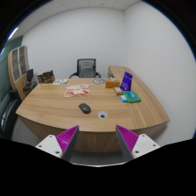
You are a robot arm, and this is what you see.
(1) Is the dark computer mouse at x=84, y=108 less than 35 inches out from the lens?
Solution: yes
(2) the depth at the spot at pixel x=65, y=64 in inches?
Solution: 74.3
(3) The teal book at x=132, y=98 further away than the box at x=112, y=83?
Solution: no
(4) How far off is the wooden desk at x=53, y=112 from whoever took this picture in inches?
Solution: 20.3
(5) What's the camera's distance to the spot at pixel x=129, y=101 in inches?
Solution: 24.8
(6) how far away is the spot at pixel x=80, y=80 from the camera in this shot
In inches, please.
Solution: 37.8
